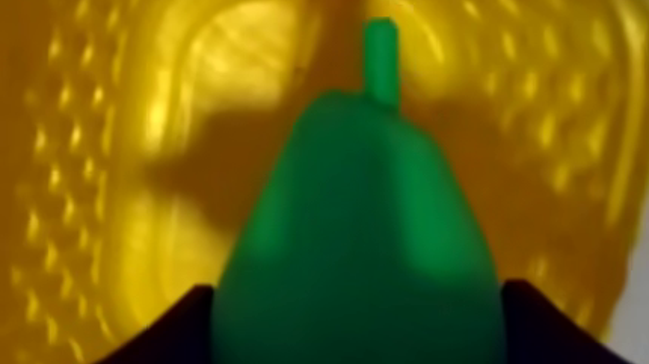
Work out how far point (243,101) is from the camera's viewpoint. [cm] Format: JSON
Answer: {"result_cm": 21.7}
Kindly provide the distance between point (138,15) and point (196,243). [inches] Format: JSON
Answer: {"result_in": 3.5}
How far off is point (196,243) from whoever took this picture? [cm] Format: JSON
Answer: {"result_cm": 22.4}
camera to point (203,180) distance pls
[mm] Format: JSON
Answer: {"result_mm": 221}
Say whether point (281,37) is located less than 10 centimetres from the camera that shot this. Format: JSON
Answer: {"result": false}
